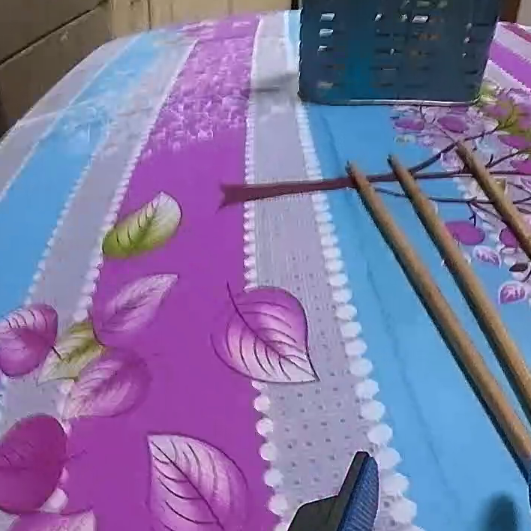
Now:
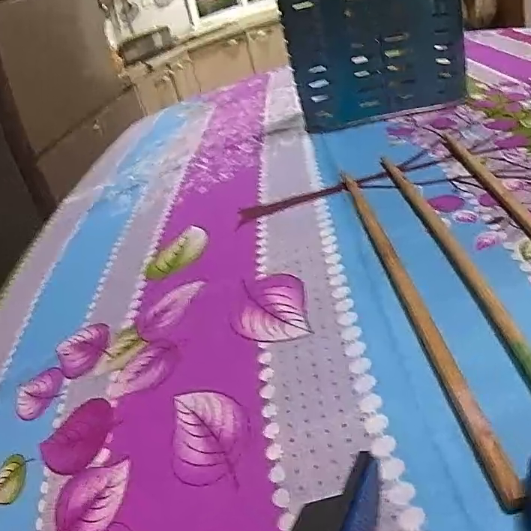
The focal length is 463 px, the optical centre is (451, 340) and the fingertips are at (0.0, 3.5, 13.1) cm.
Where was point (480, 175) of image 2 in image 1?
[500, 204]
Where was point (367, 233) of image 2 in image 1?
[397, 259]
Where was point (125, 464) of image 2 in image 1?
[89, 517]
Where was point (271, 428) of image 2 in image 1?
[278, 502]
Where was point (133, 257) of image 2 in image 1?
[89, 219]
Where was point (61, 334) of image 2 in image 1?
out of view
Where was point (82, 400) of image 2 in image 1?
[25, 413]
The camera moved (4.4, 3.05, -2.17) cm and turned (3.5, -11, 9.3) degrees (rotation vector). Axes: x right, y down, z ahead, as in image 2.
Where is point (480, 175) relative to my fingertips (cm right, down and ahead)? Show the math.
In image 1: (500, 204)
Lens distortion: small
Without the rotation = (500, 204) rotated by (-3.5, 11, -9.3) degrees = (570, 217)
Shift in x = 570 - 480 = 90 px
Pixels from centre = 570 - 451 = 119 px
Depth = (focal length * move right - pixels from centre * move ahead) / shift = (463 * 4.4 - 119 * (-2.17)) / 90 = (2037.2 - (-258.23)) / 90 = 2295.43 / 90 = 25.5 cm
Right of the camera ~ 1.7 cm
Down from the camera ~ -9.5 cm
From the fingertips = (right, down, depth) - fingertips = (1.7, -9.5, 25.5) - (0.0, 3.5, 13.1) = (1.7, -13.0, 12.4) cm
Between the fingers? no
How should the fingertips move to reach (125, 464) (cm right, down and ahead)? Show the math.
In image 1: (89, 517)
Lens distortion: large, but it has little effect on this depth
Without the rotation = (89, 517) rotated by (-3.5, 11, -9.3) degrees = (238, 573)
Shift in x = 238 - 125 = 113 px
Pixels from centre = 238 - 451 = -213 px
Depth = (focal length * move right - pixels from centre * move ahead) / shift = (463 * 4.4 - (-213) * (-2.17)) / 113 = (2037.2 - 462.21) / 113 = 1574.99 / 113 = 13.9 cm
Right of the camera ~ -12.4 cm
Down from the camera ~ 4.8 cm
From the fingertips = (right, down, depth) - fingertips = (-12.4, 4.8, 13.9) - (0.0, 3.5, 13.1) = (-12.4, 1.3, 0.8) cm
Between the fingers? no
